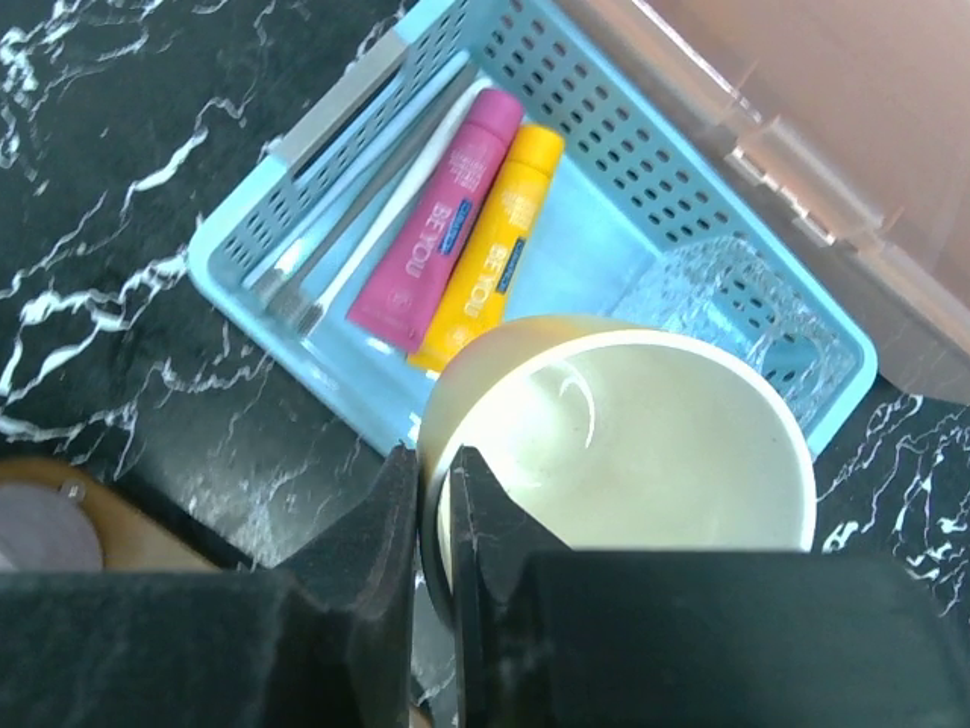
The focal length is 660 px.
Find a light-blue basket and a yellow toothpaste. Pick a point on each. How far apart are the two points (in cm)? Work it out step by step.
Light-blue basket: pixel (650, 251), depth: about 40.5 cm
Yellow toothpaste: pixel (469, 314), depth: about 37.0 cm
Difference in the image plane: about 12.1 cm
Depth difference = 40.5 - 37.0 = 3.5 cm
Total distance = sqrt(difference in the image plane^2 + depth difference^2) = sqrt(12.1^2 + 3.5^2) = 12.6 cm
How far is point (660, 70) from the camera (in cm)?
29.3
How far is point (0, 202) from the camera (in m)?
0.344
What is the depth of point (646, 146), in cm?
33.8
